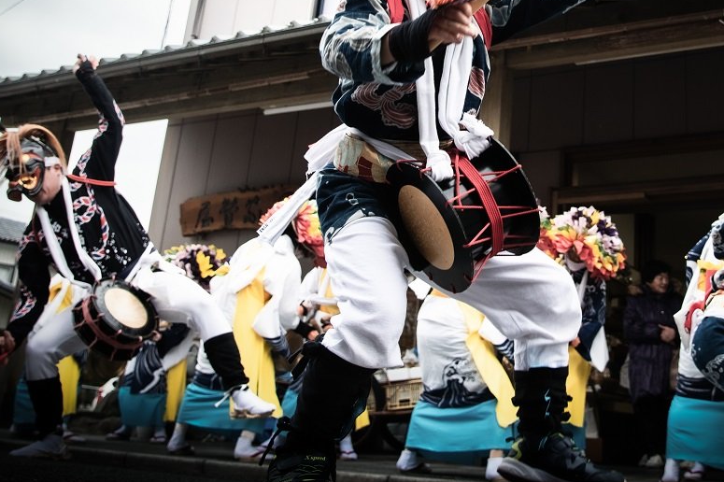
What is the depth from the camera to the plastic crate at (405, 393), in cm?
727.0
